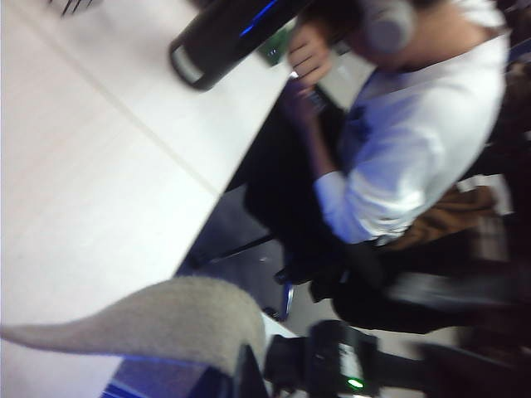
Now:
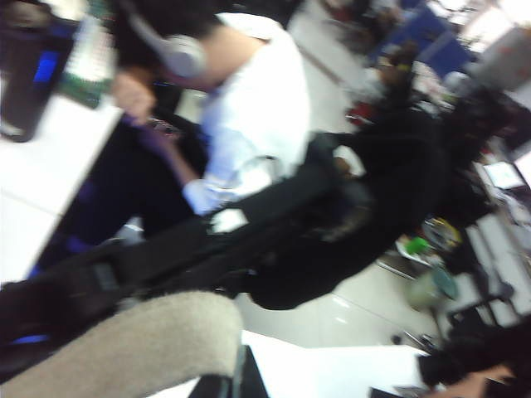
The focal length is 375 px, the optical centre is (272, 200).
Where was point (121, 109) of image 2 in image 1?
[293, 71]
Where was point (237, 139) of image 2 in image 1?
[419, 148]
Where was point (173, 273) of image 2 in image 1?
moved
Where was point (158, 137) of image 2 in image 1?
[303, 106]
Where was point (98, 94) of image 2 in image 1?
[281, 48]
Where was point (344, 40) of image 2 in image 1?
hidden
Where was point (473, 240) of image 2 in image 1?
out of view
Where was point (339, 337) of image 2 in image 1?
hidden
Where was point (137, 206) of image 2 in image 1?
[250, 172]
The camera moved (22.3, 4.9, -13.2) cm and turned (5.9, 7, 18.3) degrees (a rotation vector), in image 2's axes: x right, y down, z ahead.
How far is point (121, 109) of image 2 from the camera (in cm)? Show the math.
Same point in image 1: (293, 71)
Lens distortion: small
With the camera's turn undone = (293, 71) rotated by (-5.9, -7, -18.3) degrees = (213, 119)
Parallax in x = 213 − 121 = 92 px
Pixels from centre = 213 − 272 = -59 px
Depth = (focal length × move right − pixels from centre × move ahead) ÷ parallax = (375 × 22.3 − (-59) × (-13.2)) ÷ 92 = (8362.5 − 778.8) ÷ 92 = 7583.7 ÷ 92 = 82.4 cm
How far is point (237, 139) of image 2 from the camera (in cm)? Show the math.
Same point in image 1: (419, 148)
Lens distortion: small
With the camera's turn undone = (419, 148) rotated by (-5.9, -7, -18.3) degrees = (351, 153)
Parallax in x = 351 − 237 = 114 px
Pixels from centre = 351 − 272 = 79 px
Depth = (focal length × move right − pixels from centre × move ahead) ÷ parallax = (375 × 22.3 − 79 × (-13.2)) ÷ 114 = (8362.5 − (-1042.8)) ÷ 114 = 9405.3 ÷ 114 = 82.5 cm
